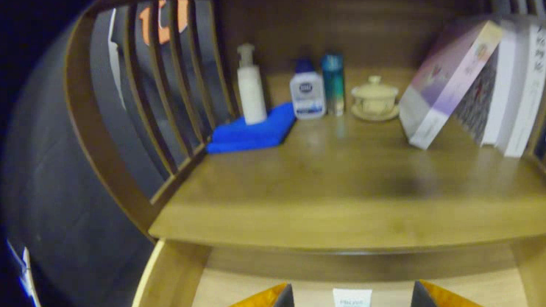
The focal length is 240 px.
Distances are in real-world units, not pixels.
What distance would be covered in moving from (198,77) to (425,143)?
1.286ft

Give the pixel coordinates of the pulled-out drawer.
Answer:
(172, 279)

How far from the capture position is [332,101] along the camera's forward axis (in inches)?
17.16

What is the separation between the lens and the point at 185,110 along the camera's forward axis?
1.254 feet

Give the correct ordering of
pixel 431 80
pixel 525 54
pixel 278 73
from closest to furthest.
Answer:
pixel 525 54, pixel 431 80, pixel 278 73

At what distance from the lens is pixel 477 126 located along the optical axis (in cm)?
26.2

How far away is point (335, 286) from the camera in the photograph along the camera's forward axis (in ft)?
0.790

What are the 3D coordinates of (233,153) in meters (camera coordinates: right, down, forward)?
(-0.067, -0.002, 0.398)

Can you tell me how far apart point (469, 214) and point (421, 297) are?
5.24 inches

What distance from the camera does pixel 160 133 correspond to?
0.317 m

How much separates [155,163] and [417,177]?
0.409 meters

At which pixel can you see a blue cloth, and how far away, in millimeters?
(252, 133), 392 millimeters

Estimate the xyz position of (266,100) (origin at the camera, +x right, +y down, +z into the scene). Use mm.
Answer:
(-21, -130, 502)

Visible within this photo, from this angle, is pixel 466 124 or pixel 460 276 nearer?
pixel 460 276

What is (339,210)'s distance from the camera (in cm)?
22.3

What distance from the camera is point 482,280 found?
0.160m

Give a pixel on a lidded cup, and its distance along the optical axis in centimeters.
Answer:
(374, 99), 35.2 centimeters

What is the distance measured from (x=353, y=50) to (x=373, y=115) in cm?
15.3

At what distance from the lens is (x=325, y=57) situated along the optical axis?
0.384m

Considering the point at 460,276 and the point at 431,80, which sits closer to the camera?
the point at 460,276
